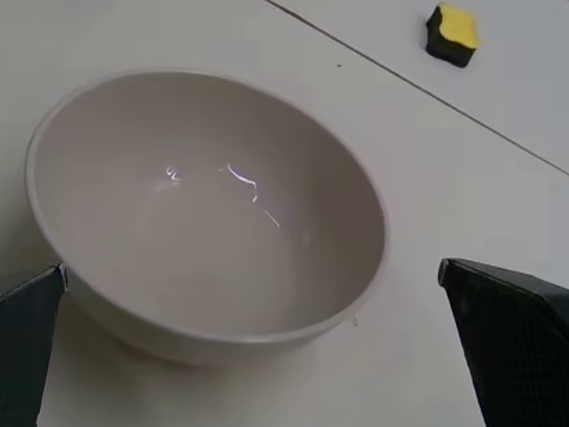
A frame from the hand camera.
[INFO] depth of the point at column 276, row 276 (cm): 23.5
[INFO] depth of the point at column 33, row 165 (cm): 17.0
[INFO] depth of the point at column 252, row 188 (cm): 25.4
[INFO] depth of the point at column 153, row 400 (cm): 19.2
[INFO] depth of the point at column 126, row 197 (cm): 22.7
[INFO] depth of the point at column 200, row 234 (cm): 23.8
